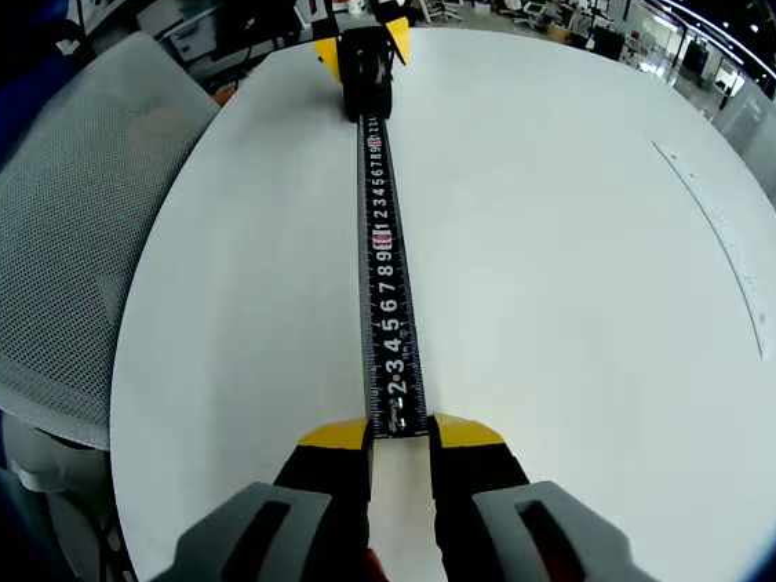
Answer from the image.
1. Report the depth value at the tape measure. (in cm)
About 12.4cm
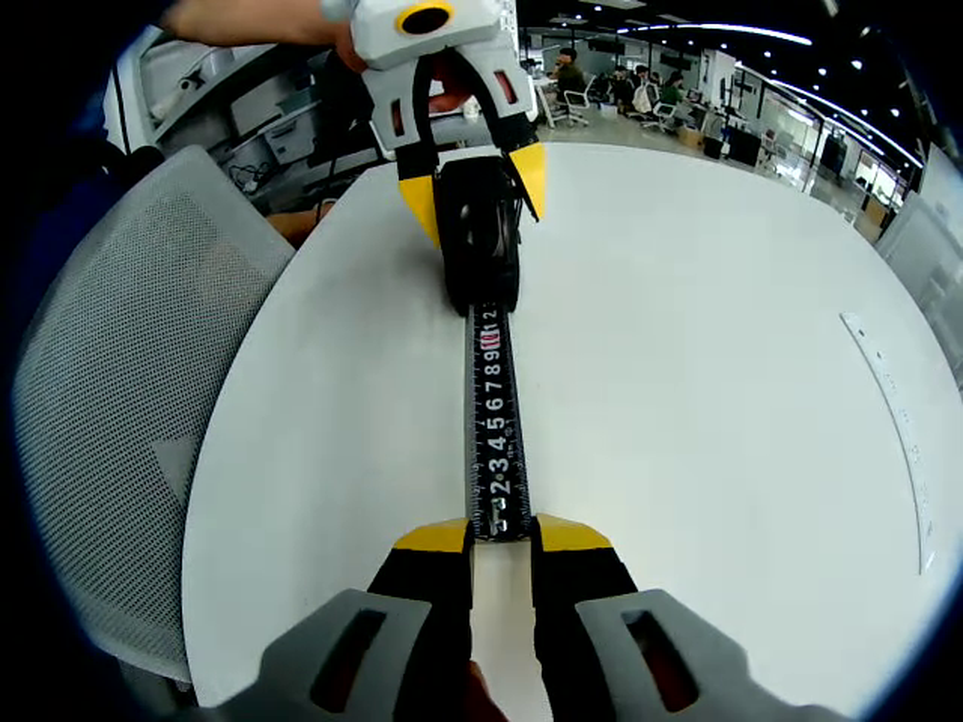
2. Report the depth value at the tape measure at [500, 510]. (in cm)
About 11.5cm
